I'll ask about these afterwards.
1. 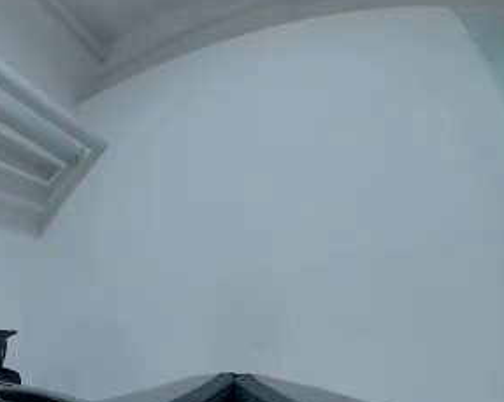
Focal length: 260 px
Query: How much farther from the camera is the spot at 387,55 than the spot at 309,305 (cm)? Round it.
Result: 28
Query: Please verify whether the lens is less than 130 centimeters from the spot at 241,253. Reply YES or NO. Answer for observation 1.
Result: YES.
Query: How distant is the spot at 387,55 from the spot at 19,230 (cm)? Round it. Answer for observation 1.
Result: 207
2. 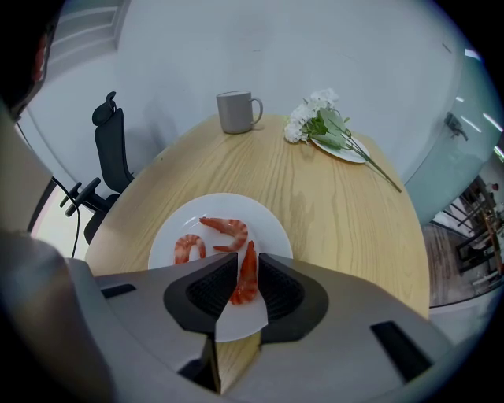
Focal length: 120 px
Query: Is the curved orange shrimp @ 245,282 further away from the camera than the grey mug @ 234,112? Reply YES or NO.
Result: NO.
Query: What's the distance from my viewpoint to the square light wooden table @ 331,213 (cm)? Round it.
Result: 14
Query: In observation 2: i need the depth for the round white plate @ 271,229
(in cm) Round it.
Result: 12
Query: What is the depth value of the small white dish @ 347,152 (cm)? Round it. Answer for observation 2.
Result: 21
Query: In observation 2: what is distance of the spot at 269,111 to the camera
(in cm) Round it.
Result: 60
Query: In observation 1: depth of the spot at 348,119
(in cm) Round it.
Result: 100
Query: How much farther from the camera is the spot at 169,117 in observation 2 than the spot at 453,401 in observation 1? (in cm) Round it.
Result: 25
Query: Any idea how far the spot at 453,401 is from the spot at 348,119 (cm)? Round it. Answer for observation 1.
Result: 104
